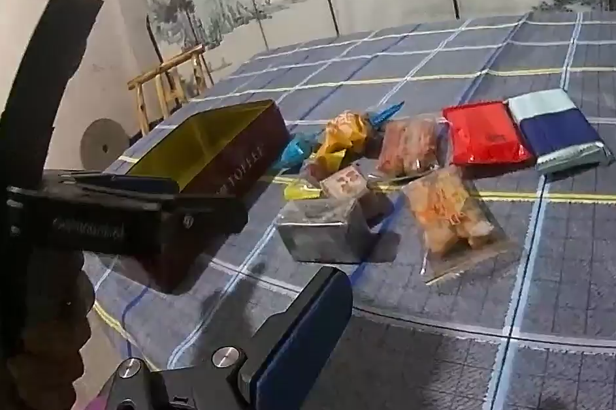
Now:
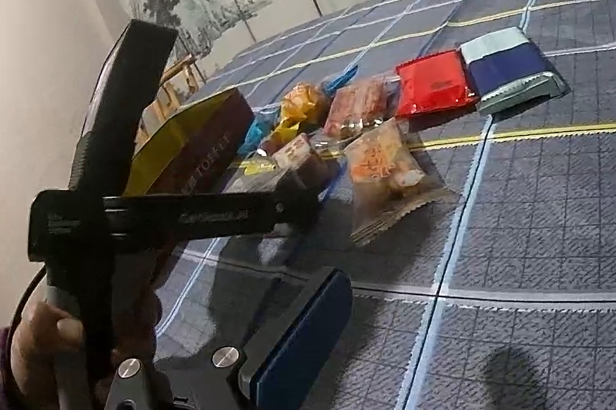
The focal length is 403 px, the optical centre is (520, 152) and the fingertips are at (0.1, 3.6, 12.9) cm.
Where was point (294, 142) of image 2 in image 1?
[346, 173]
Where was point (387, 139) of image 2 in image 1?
[451, 186]
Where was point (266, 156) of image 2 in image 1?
[312, 180]
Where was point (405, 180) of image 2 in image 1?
[476, 230]
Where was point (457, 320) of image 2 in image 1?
[530, 360]
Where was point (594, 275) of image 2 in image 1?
out of view
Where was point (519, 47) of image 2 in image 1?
[568, 112]
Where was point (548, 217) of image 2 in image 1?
[605, 276]
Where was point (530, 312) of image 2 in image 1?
[594, 355]
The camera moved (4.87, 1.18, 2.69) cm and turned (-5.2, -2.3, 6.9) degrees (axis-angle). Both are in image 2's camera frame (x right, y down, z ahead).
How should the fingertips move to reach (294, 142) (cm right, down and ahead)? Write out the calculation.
Match in image 1: (346, 173)
Lens distortion: too large to triangulate
Depth ~ 26.4 cm
Right of the camera ~ -16.7 cm
Down from the camera ~ -0.8 cm
Offset = (right, down, depth) - fingertips = (-16.7, -0.8, 26.4) - (0.1, 3.6, 12.9) = (-16.8, -4.4, 13.5) cm
Between the fingers? no
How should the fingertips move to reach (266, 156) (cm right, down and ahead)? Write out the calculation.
Match in image 1: (312, 180)
Lens distortion: too large to triangulate
Depth ~ 28.2 cm
Right of the camera ~ -20.8 cm
Down from the camera ~ 0.3 cm
Offset = (right, down, depth) - fingertips = (-20.8, 0.3, 28.2) - (0.1, 3.6, 12.9) = (-20.9, -3.3, 15.3) cm
Between the fingers? no
